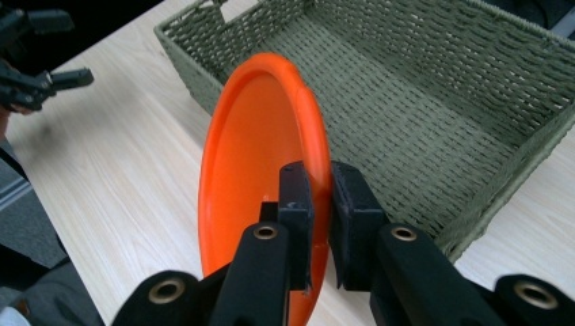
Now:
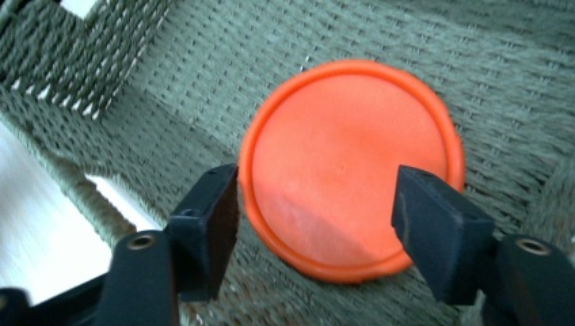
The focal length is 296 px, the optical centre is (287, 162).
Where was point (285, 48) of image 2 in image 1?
[346, 87]
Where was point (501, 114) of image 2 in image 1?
[460, 157]
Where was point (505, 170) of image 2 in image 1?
[458, 184]
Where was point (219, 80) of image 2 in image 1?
hidden
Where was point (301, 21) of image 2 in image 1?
[359, 75]
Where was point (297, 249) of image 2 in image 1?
hidden
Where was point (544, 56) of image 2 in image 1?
[484, 135]
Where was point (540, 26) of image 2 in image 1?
[484, 121]
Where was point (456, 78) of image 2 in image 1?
[442, 133]
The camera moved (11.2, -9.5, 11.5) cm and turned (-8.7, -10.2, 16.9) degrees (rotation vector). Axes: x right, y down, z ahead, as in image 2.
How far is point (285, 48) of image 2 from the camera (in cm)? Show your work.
In image 1: (346, 87)
Lens distortion: small
Without the rotation = (346, 87) rotated by (8.7, 10.2, -16.9) degrees = (373, 8)
Shift in x = 373 - 285 = 88 px
Pixels from centre = 373 - 287 = 86 px
Depth = (focal length * move right - pixels from centre * move ahead) / shift = (296 * 11.2 - 86 * 11.5) / 88 = (3315.2 - 989) / 88 = 2326.2 / 88 = 26.4 cm
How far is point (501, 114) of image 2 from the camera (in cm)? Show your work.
In image 1: (460, 157)
Lens distortion: small
Without the rotation = (460, 157) rotated by (8.7, 10.2, -16.9) degrees = (528, 41)
Shift in y = 41 - 114 = -73 px
Pixels from centre = 41 - 162 = -121 px
Depth = (focal length * move down - pixels from centre * move ahead) / shift = (296 * (-9.5) - (-121) * 11.5) / (-73) = (-2812 - (-1391.5)) / (-73) = -1420.5 / (-73) = 19.5 cm
